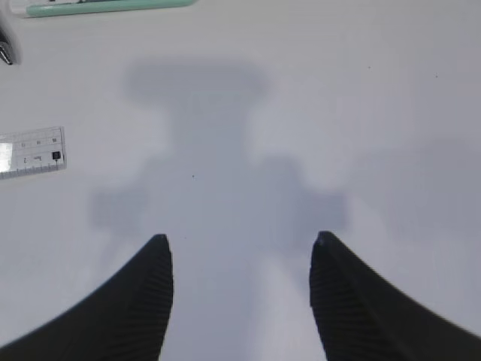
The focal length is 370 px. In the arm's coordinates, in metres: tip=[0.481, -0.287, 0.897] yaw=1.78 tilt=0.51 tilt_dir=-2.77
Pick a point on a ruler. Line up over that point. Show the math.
Ruler: at (34, 152)
Where the gripper would land: (251, 219)
Error right in the image: about -0.146 m
Error up in the image: about 0.045 m
Image right, in the arm's axes = (cos(yaw), sin(yaw)) = (cos(1.78), sin(1.78)) = (-0.208, 0.978)
Image up, in the arm's axes = (-sin(yaw), cos(yaw)) = (-0.978, -0.208)
Move = error right * image right + error up * image up = -0.146 * (-0.208, 0.978) + 0.045 * (-0.978, -0.208) = (-0.014, -0.152) m
Target = tip + move = (0.481, -0.287) + (-0.014, -0.152) = (0.467, -0.439) m
Length of the move = sqrt((-0.014)^2 + (-0.152)^2) = 0.153 m
Lined up before moving (within 0.02 m)? 0.153 >= 0.02, so no
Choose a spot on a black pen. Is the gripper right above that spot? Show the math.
Black pen: at (5, 48)
Where the gripper would land: (251, 219)
Error right in the image: about -0.170 m
Error up in the image: about 0.118 m
Image right, in the arm's axes = (cos(yaw), sin(yaw)) = (cos(1.78), sin(1.78)) = (-0.208, 0.978)
Image up, in the arm's axes = (-sin(yaw), cos(yaw)) = (-0.978, -0.208)
Move = error right * image right + error up * image up = -0.170 * (-0.208, 0.978) + 0.118 * (-0.978, -0.208) = (-0.080, -0.191) m
Target = tip + move = (0.481, -0.287) + (-0.080, -0.191) = (0.401, -0.478) m
Length of the move = sqrt((-0.080)^2 + (-0.191)^2) = 0.207 m
Lined up (within 0.02 m)? 0.207 >= 0.02, so no
